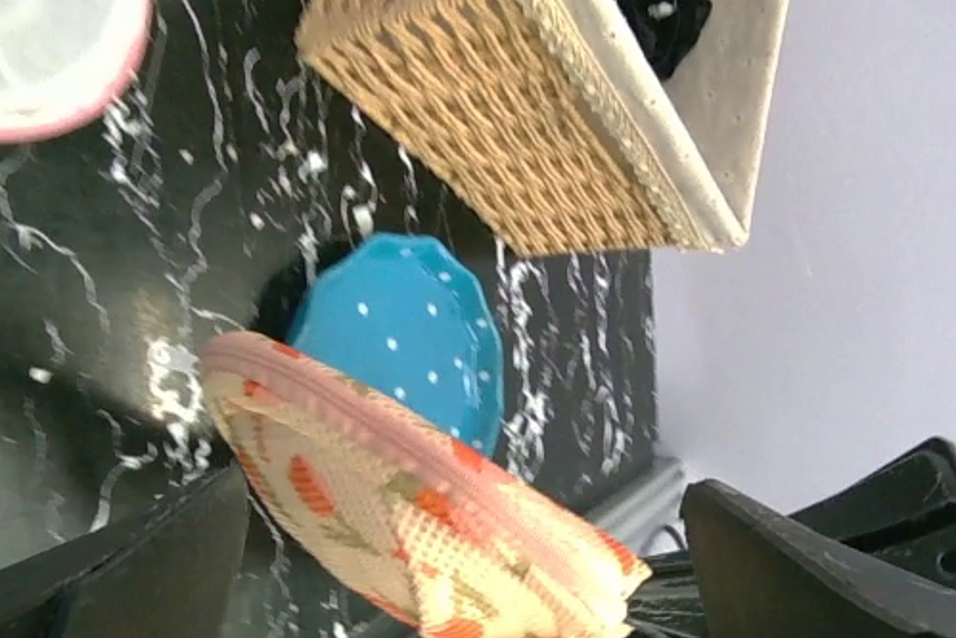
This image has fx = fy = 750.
Operator: What's the along-axis gap between the gripper tips and the basket @ (478, 35)? Reply in plain English.
Robot: I'd say 288mm.
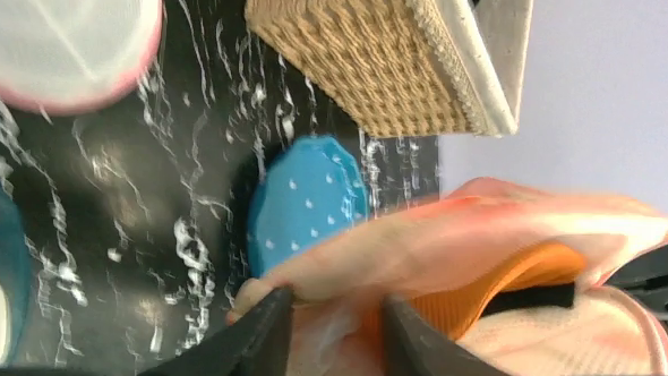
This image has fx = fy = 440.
Operator: What's the along-axis gap between the gripper tips and the wicker basket @ (392, 37)? Reply in plain English.
Robot: I'd say 277mm.
